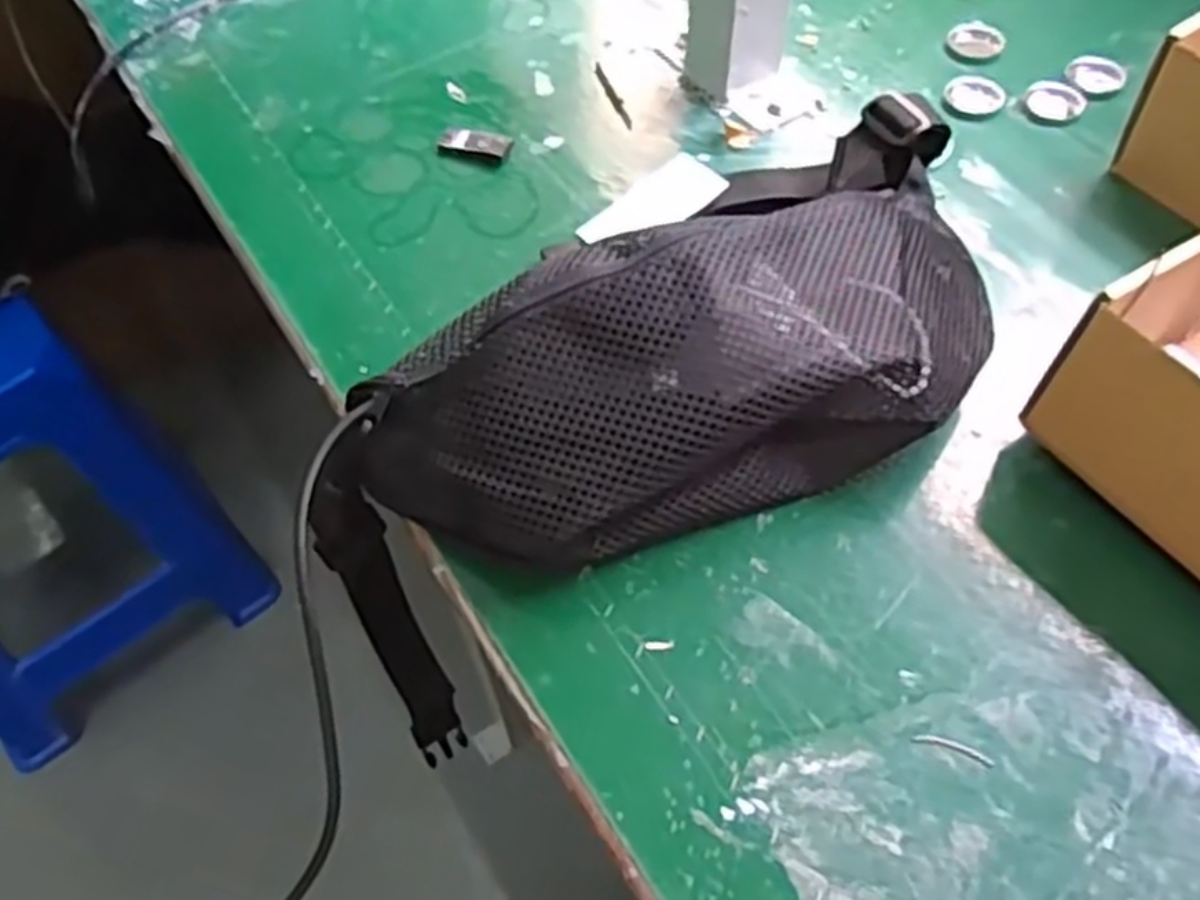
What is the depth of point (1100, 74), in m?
0.57
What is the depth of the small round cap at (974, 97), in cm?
56.6
